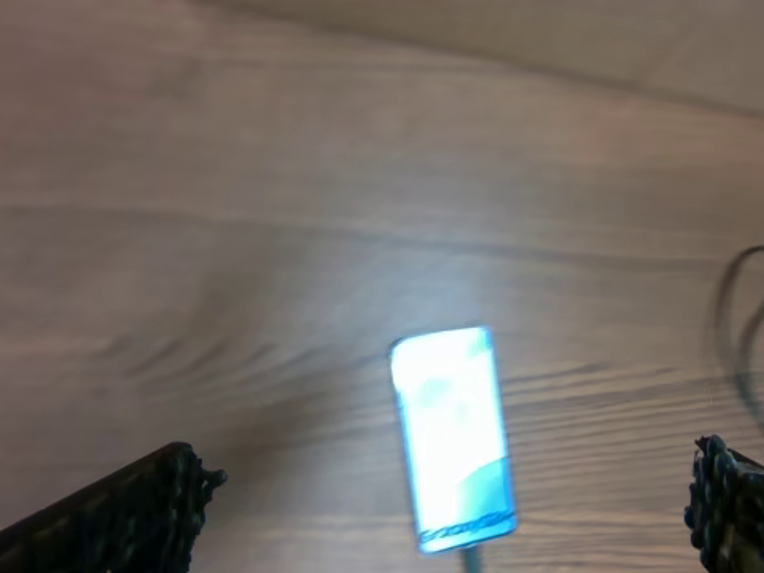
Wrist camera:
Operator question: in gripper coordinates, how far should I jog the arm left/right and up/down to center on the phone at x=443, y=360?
Left 0.8 cm, down 15.0 cm.

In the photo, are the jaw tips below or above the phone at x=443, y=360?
Below.

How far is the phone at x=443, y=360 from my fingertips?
29.8 cm.

